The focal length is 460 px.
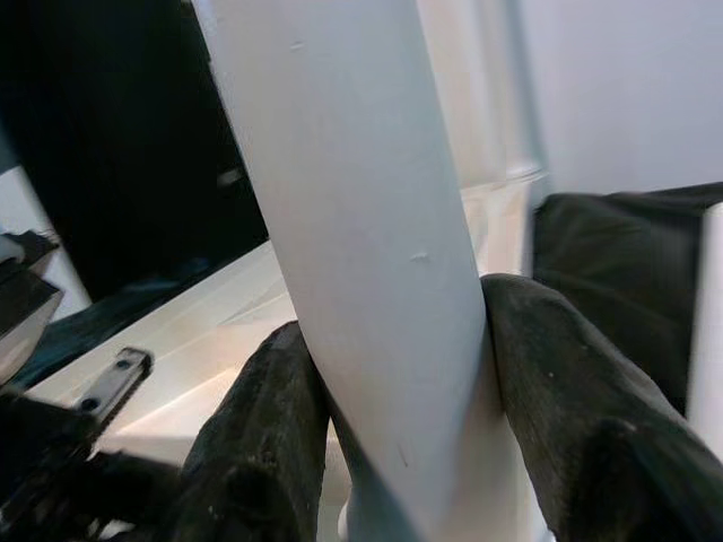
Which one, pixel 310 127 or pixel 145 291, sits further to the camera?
pixel 145 291

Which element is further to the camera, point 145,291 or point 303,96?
point 145,291

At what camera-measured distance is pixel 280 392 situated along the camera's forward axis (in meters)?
0.072

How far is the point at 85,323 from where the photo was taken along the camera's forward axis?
72.1cm

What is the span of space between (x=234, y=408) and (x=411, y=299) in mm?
31

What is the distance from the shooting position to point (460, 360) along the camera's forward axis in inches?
2.84

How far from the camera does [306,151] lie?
64mm

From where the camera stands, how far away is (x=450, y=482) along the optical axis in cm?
7.6

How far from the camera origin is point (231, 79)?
0.069 metres

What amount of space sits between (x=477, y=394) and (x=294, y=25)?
6.2 centimetres

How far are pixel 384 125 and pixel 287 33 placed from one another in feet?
0.058

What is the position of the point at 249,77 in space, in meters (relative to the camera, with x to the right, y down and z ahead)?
(-0.016, -0.027, 0.066)

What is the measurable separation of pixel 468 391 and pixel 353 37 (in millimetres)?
56

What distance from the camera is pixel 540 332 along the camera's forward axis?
0.072m

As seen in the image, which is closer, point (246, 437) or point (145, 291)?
point (246, 437)

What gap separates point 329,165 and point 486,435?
5.1 cm

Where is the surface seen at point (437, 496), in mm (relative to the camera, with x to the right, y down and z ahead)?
(13, 39, 77)

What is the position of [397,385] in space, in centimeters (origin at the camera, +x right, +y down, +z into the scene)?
(0.6, 1.9, 7.2)

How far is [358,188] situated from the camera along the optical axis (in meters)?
0.065

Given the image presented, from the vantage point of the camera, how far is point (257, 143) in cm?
7.0
